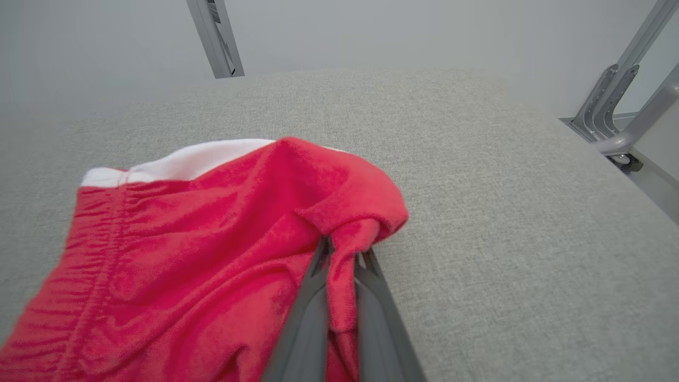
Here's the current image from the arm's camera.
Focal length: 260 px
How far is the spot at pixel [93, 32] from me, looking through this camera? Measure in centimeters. 48.2 centimeters
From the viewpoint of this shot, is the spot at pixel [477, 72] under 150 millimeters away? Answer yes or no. No
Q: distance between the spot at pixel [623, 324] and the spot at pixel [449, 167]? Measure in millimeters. 130 millimeters
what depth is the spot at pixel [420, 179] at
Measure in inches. 7.3 inches
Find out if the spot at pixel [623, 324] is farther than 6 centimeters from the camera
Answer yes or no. Yes
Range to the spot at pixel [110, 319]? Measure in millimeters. 116 millimeters
